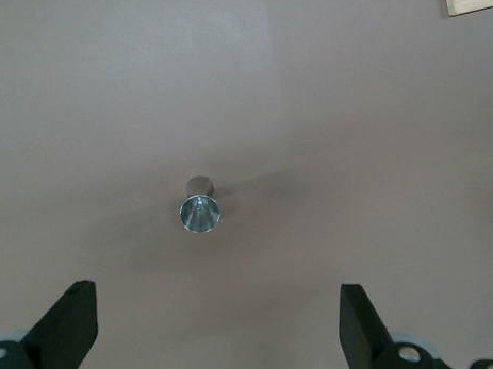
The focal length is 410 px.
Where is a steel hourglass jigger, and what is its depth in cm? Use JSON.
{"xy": [198, 212], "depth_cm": 50.0}
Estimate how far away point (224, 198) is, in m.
0.613
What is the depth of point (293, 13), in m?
0.589
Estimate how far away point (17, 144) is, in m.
0.569
